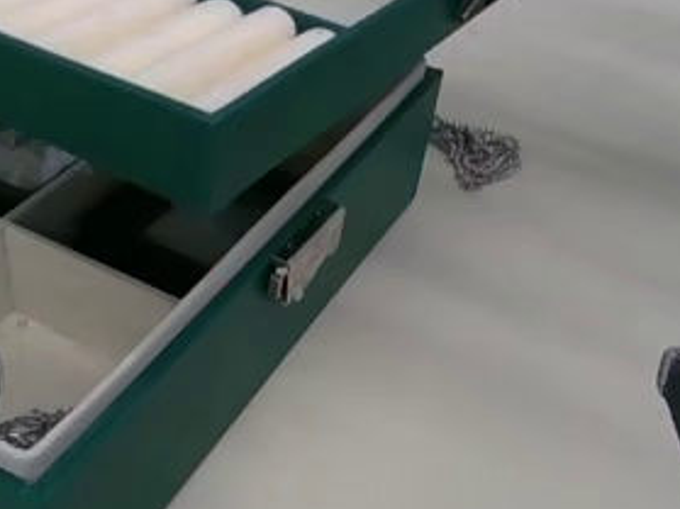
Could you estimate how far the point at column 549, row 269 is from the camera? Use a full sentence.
The point at column 549, row 269 lies at roughly 35.6 centimeters from the camera.

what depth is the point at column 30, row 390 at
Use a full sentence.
The z-distance from the camera to the point at column 30, row 390 is 26.8 centimeters.

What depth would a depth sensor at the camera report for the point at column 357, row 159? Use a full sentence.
The point at column 357, row 159 is at a depth of 28.0 centimeters.

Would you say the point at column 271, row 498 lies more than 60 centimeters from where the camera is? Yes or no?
No

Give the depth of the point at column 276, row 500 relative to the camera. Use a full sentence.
Measured from the camera, the point at column 276, row 500 is 25.9 centimeters away.

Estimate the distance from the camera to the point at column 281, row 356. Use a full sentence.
From the viewpoint of this photo, the point at column 281, row 356 is 28.8 centimeters away.

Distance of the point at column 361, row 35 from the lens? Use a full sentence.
The range from the camera to the point at column 361, row 35 is 25.9 centimeters.

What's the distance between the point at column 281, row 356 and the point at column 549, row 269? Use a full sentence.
The point at column 549, row 269 lies at a distance from the point at column 281, row 356 of about 11.8 centimeters.

